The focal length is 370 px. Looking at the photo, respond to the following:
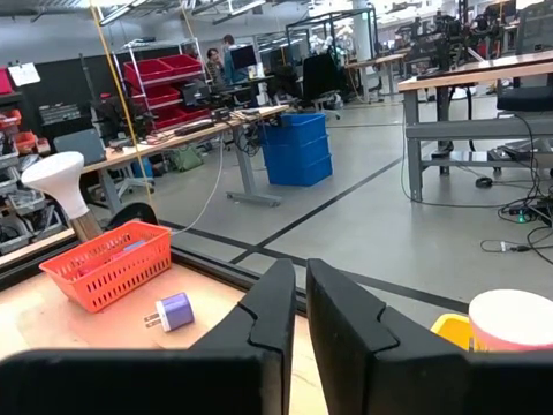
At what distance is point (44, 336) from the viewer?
17.17 inches

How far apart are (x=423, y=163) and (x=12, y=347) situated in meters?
2.63

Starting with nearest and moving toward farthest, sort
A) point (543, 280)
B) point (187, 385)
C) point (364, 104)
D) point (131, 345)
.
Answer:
point (187, 385), point (131, 345), point (543, 280), point (364, 104)

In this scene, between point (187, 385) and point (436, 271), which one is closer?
point (187, 385)

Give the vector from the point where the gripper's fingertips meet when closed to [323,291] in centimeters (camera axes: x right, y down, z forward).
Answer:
(0.4, 0.0, -2.5)

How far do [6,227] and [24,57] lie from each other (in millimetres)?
3104

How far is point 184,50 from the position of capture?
4804 mm

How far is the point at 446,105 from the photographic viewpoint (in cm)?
263.0

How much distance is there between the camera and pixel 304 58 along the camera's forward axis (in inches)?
202.41

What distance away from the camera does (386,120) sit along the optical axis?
524.5cm

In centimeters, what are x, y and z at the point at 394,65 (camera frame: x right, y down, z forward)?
(173.7, -210.1, 556.4)

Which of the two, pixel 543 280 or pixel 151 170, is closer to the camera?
pixel 543 280

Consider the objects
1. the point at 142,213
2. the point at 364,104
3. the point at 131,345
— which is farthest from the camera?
the point at 364,104

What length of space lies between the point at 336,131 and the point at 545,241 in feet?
11.61

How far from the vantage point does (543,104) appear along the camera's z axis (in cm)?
223.4

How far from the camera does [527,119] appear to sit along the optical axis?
206.2cm

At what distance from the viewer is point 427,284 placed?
179.2cm

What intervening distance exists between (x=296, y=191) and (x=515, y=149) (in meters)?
1.65

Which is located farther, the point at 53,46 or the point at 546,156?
the point at 53,46

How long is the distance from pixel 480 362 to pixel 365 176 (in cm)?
345.8

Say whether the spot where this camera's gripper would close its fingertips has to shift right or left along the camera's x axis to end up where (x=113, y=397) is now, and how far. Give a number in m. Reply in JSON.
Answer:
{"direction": "left", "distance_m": 0.022}

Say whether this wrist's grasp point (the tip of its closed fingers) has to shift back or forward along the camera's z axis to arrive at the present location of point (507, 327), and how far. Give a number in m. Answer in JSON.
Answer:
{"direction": "forward", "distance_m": 0.079}

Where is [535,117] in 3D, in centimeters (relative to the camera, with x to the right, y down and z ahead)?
(141.9, -49.7, 208.9)

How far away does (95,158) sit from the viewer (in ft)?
6.98

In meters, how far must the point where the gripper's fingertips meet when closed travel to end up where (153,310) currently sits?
0.39

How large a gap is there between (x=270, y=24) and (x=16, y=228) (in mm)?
4427

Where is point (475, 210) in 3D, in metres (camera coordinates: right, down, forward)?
(1.247, 0.018, 2.384)
